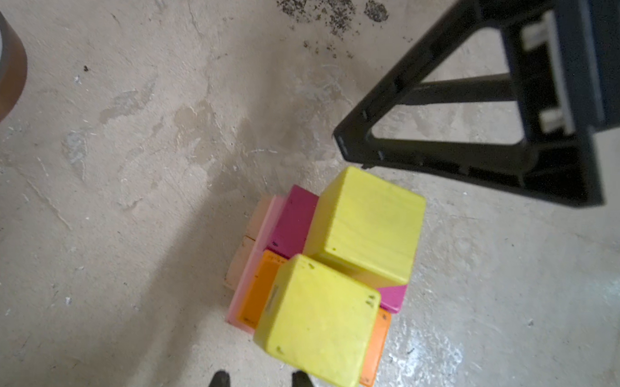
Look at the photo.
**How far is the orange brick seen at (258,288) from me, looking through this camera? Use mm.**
116mm

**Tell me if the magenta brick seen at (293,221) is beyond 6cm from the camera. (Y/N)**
Y

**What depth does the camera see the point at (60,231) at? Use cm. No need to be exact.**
14cm

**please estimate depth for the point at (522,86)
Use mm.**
92mm

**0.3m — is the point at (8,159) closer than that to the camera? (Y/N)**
Y

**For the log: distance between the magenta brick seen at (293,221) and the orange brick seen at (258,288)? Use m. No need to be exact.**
0.03m

